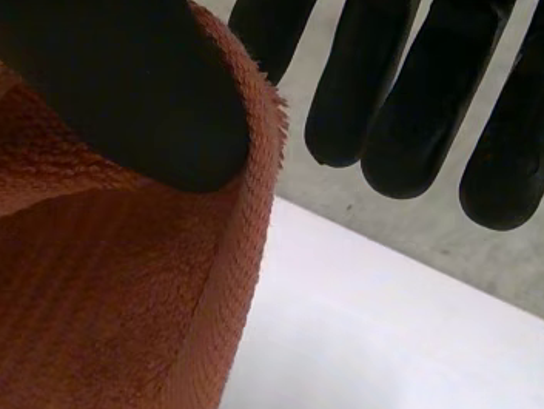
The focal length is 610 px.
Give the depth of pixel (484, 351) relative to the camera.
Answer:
43.0 cm.
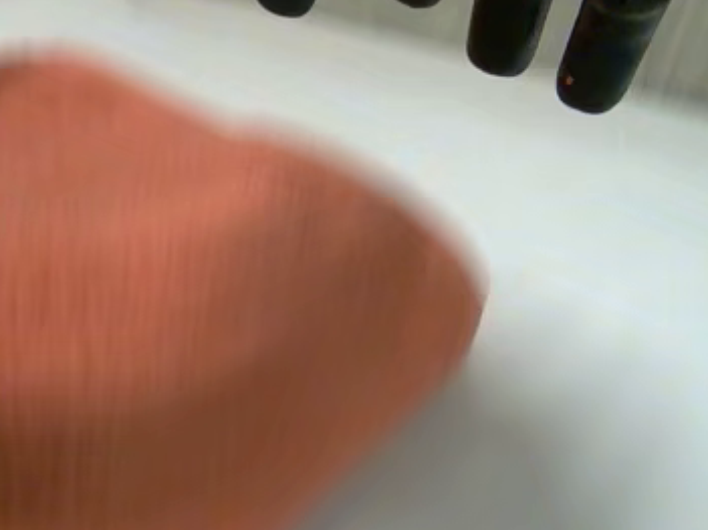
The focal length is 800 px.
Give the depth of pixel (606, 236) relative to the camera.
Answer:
36.3 cm.
